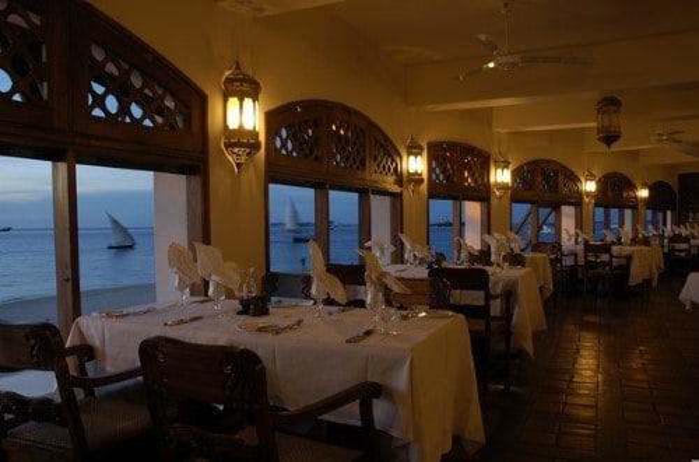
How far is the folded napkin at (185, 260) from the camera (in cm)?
321.5
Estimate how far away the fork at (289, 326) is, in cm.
258.0
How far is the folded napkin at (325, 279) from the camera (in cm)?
287.3
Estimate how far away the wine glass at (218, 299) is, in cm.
307.8
